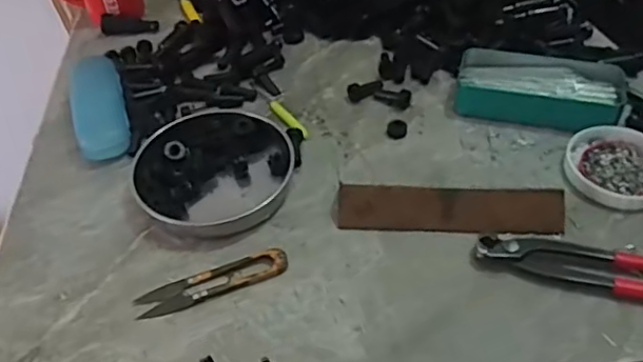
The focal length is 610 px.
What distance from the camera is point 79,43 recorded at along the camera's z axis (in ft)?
2.479

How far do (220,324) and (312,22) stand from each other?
0.421 meters

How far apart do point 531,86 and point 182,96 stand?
357 mm

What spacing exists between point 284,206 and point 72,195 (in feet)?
0.645

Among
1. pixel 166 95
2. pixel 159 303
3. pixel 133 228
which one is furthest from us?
pixel 166 95

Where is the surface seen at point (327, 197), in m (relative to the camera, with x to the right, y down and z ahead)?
(0.005, 0.014, 0.536)

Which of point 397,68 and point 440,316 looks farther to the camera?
point 397,68

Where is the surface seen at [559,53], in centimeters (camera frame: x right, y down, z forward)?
(25.1, -13.5, 64.2)

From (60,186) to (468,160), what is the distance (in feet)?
1.241

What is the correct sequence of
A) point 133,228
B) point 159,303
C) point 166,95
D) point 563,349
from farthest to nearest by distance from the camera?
point 166,95 > point 133,228 > point 159,303 > point 563,349

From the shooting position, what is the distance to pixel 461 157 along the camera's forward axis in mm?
568

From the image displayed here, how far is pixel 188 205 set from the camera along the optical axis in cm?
54.9

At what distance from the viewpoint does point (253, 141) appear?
56.8 centimetres

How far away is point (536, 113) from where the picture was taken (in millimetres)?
596

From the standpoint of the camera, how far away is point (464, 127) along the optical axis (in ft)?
1.953

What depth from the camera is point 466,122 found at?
1.975 ft

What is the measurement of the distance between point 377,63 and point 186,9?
27.4 centimetres

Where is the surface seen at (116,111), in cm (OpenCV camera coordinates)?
(-20.3, -6.9, 60.4)

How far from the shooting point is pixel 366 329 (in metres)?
0.443

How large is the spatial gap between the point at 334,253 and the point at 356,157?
0.382 feet

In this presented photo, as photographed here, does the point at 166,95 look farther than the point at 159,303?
Yes

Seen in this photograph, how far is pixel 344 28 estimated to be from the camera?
0.728 metres
